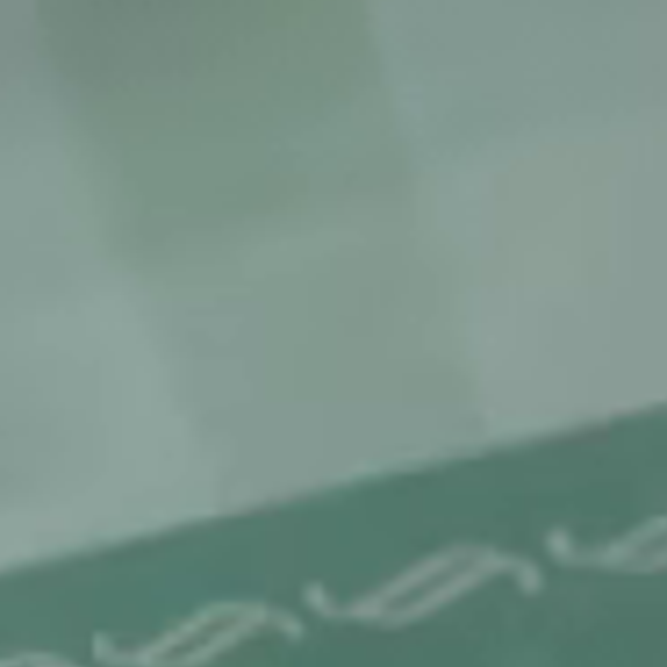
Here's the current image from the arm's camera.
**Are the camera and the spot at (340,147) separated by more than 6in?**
yep

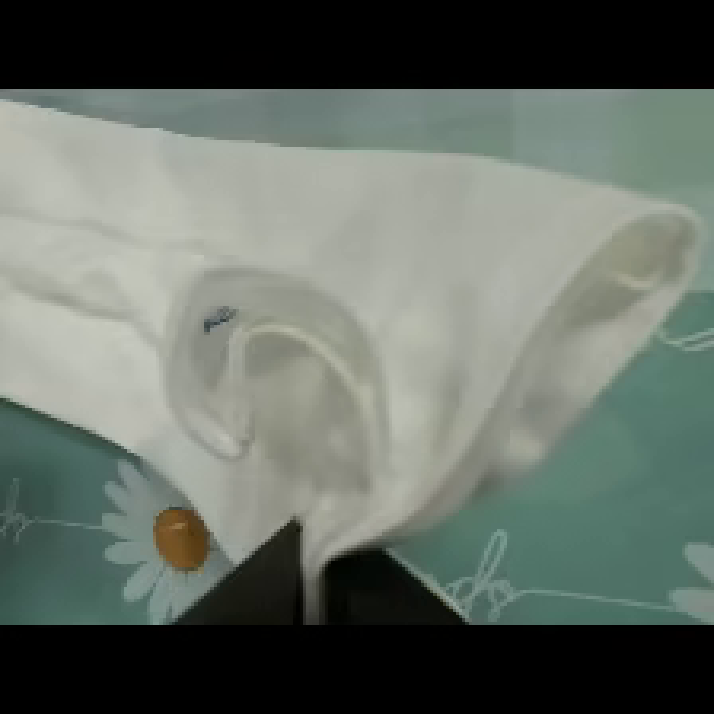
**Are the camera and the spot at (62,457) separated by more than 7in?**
yep

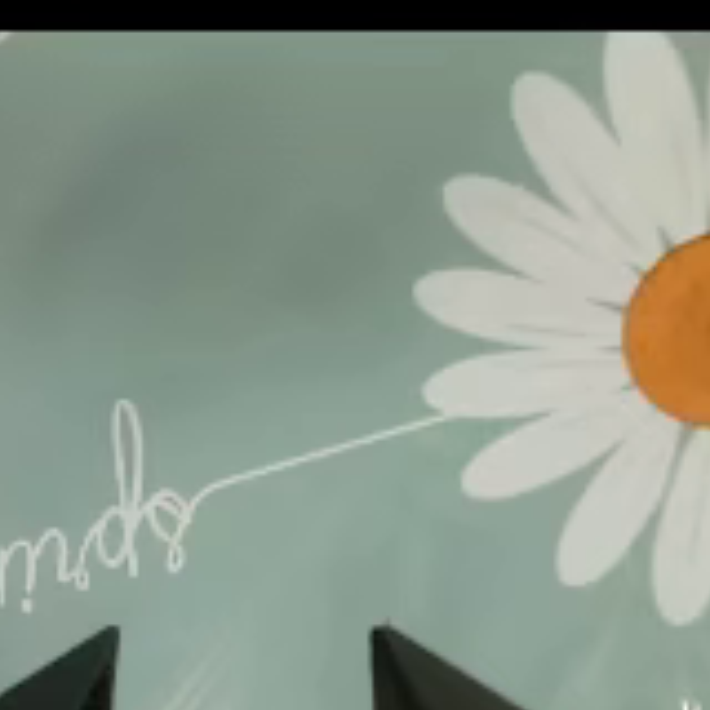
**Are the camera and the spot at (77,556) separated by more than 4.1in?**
yep

